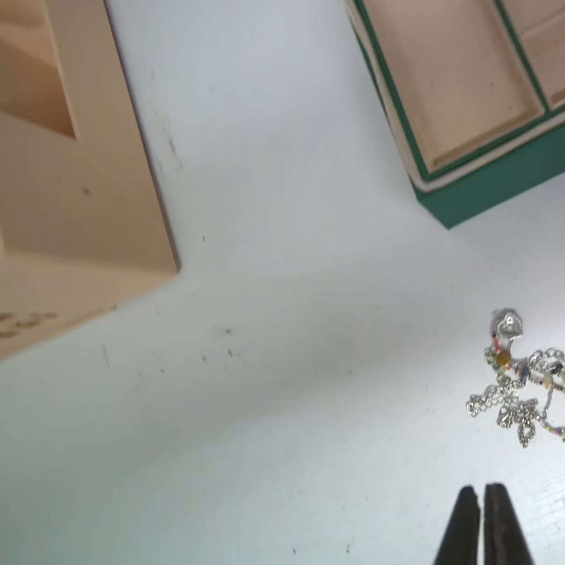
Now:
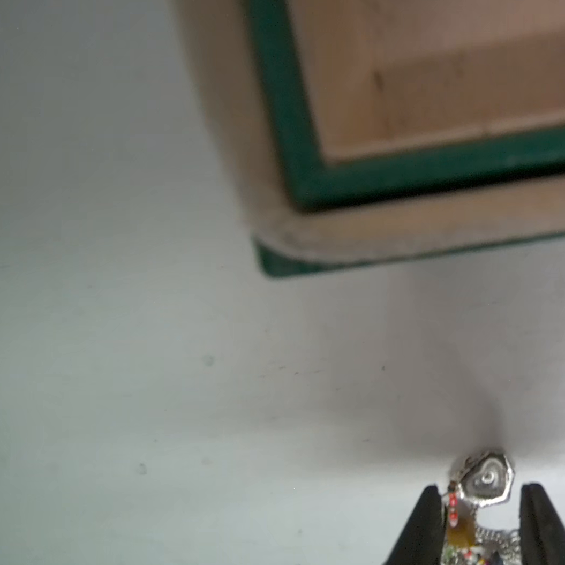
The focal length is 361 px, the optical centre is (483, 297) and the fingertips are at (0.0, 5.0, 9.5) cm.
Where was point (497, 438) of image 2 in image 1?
[510, 303]
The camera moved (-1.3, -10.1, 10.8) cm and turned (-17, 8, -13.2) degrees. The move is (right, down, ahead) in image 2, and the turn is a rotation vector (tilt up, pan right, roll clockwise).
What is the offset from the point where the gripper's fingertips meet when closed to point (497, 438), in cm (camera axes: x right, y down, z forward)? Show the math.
Same point in image 1: (510, 303)
Lens distortion: small
With the camera's turn undone = (510, 303) rotated by (17, -8, 13.2) degrees = (470, 194)
Shift in y = 194 - 438 = -244 px
Pixels from centre = 194 - 297 = -103 px
Depth = (focal length × move down - pixels from centre × move ahead) / shift = (361 × (-10.1) - (-103) × 10.8) / (-244) = (-3646.1 - (-1112.4)) / (-244) = -2533.7 / (-244) = 10.4 cm
Right of the camera ≈ 0.4 cm
Down from the camera ≈ 3.8 cm
Offset = (right, down, depth) - fingertips = (0.4, 3.8, 10.4) - (0.0, 5.0, 9.5) = (0.4, -1.2, 0.9) cm
Between the fingers? maybe
